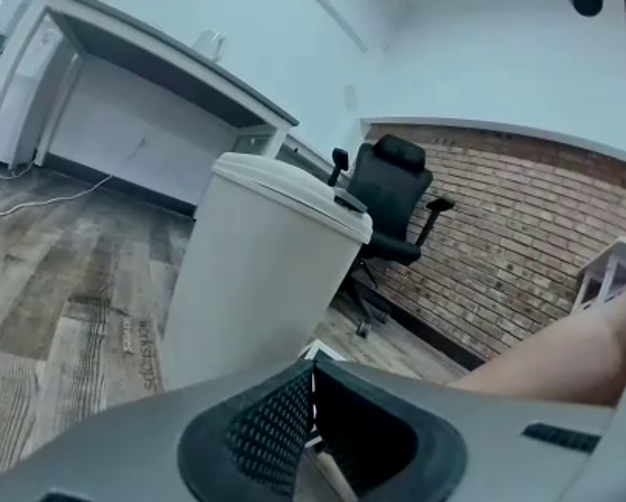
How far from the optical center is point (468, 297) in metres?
1.20

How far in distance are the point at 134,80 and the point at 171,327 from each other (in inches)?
61.48

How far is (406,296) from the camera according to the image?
147.5cm

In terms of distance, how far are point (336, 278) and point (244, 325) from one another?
136 millimetres

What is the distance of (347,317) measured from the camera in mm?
1150

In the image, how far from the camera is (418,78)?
1.62m

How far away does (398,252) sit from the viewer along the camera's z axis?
0.97 meters

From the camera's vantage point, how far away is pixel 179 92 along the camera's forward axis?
111.3 centimetres

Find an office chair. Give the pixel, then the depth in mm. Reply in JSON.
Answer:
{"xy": [389, 191], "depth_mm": 1408}

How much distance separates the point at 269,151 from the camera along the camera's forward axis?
1011 millimetres

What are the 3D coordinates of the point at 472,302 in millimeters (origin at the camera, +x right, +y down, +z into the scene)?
(906, 294, 1177)

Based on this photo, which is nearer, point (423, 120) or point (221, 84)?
point (221, 84)

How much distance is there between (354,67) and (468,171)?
1446 millimetres

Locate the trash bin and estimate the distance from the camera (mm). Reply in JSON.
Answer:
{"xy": [258, 277], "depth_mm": 267}

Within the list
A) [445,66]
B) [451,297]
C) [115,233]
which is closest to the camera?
[115,233]

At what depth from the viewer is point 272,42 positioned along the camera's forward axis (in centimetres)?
139.3

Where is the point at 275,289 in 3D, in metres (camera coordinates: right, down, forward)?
(-0.044, 0.046, 0.274)

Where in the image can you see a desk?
(159, 72)

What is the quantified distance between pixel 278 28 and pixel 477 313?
2358 millimetres

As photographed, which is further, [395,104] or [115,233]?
[395,104]
